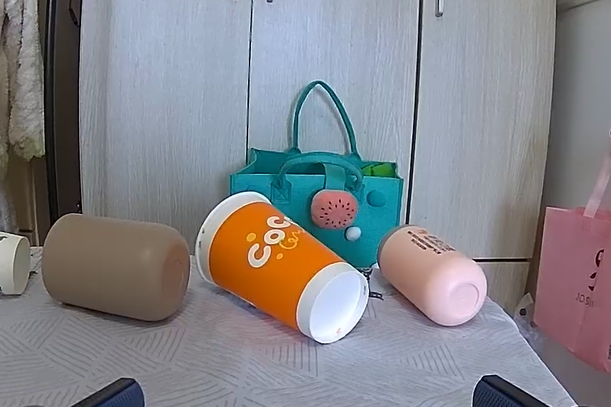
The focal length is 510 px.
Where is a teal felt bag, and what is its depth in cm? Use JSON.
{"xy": [318, 193], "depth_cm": 84.7}
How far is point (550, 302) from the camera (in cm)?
96.1
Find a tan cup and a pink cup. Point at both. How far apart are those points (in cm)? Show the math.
Tan cup: pixel (115, 267), depth ≈ 36.2 cm
Pink cup: pixel (433, 273), depth ≈ 40.2 cm
Difference across the image ≈ 24.3 cm
Depth difference = 40.2 - 36.2 = 4.0 cm
Total distance = √(difference across the image² + depth difference²) = √(24.3² + 4.0²) = 24.6 cm
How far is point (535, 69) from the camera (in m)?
1.041
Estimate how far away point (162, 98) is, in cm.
96.2
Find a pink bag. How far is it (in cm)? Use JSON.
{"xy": [600, 282], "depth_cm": 80.5}
